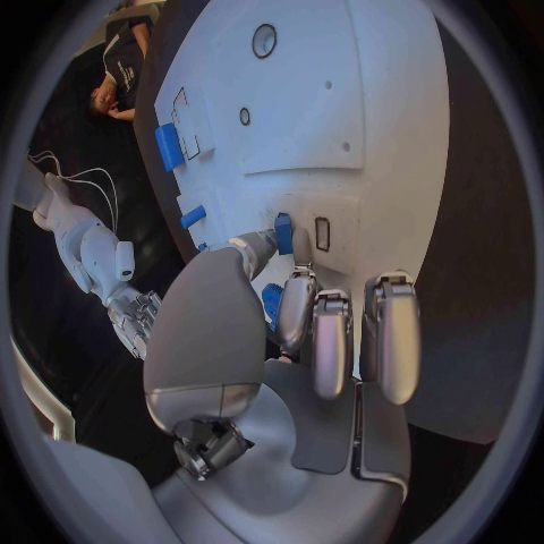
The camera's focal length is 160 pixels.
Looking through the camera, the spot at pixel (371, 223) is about 9 cm away.
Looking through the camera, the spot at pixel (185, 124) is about 13 cm away.
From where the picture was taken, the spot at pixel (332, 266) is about 13 cm away.
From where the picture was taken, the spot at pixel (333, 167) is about 8 cm away.
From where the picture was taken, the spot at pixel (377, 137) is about 6 cm away.
